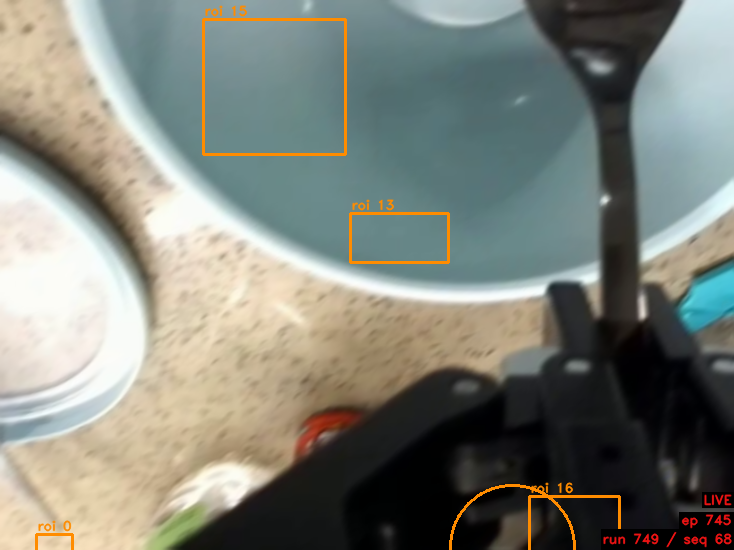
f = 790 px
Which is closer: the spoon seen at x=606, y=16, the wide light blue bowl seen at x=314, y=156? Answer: The spoon
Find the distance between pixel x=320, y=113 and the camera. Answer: 0.232 m
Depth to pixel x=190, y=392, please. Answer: 0.400 m
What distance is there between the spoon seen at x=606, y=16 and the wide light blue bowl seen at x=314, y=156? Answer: 0.098 m
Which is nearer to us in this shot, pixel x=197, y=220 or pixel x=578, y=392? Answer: Pixel x=578, y=392
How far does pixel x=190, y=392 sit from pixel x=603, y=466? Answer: 0.328 m
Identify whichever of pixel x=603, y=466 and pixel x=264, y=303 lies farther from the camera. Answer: Pixel x=264, y=303
